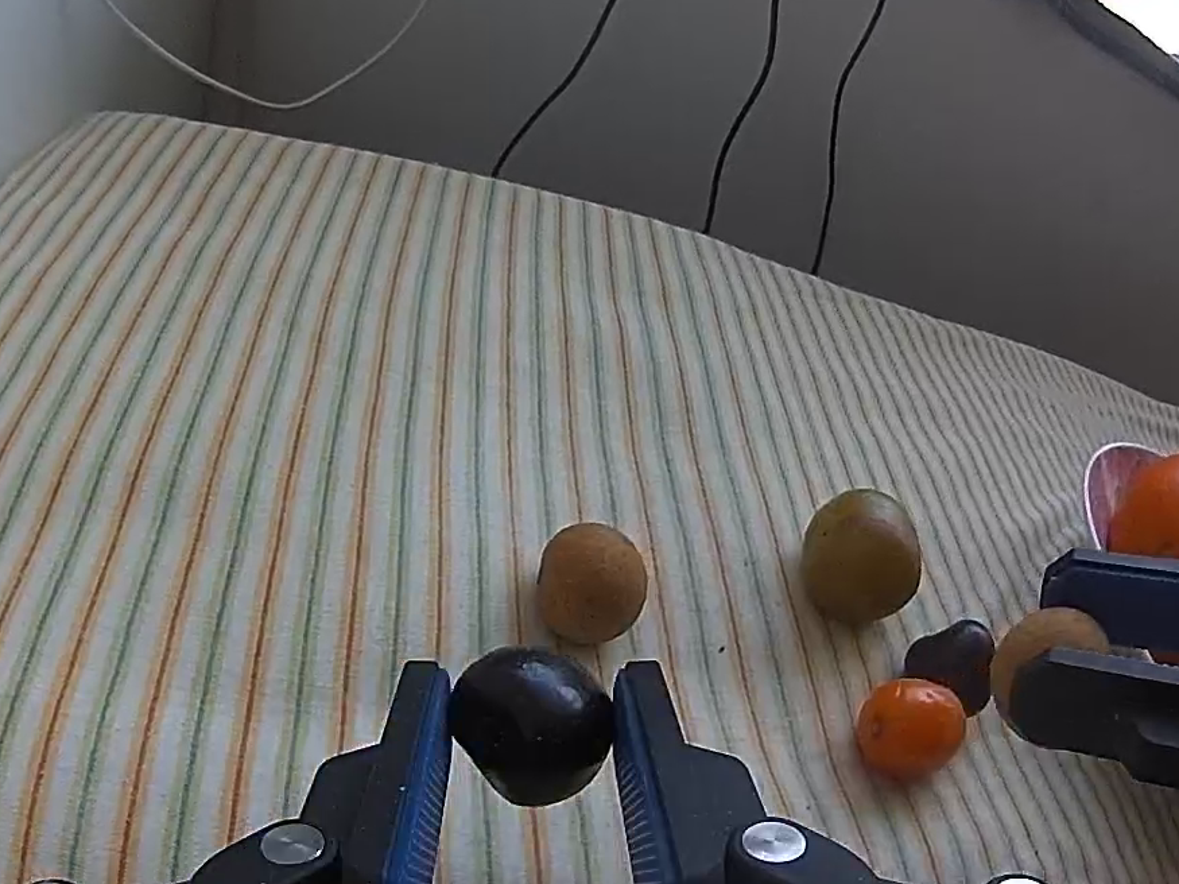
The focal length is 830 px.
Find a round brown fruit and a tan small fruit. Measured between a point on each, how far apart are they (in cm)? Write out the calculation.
Round brown fruit: at (858, 541), depth: about 19.8 cm
Tan small fruit: at (589, 589), depth: about 17.5 cm
Offset across the image: about 7.1 cm
Depth offset = 19.8 - 17.5 = 2.3 cm
Straight-line distance = sqrt(offset across the image^2 + depth offset^2) = sqrt(7.1^2 + 2.3^2) = 7.5 cm
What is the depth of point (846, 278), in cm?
53.7
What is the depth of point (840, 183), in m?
0.482
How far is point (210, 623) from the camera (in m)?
0.159
